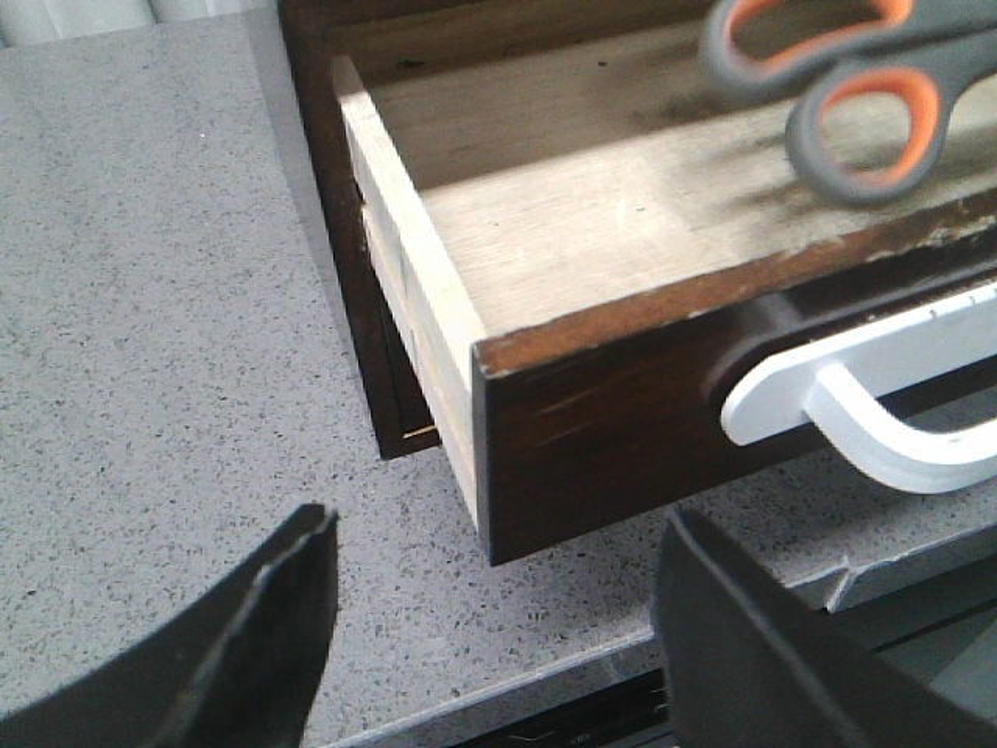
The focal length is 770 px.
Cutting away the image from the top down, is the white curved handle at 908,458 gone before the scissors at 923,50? no
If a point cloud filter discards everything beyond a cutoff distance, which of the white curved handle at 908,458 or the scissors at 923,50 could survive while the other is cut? the white curved handle
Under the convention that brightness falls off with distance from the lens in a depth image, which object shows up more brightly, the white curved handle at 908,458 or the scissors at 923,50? the white curved handle
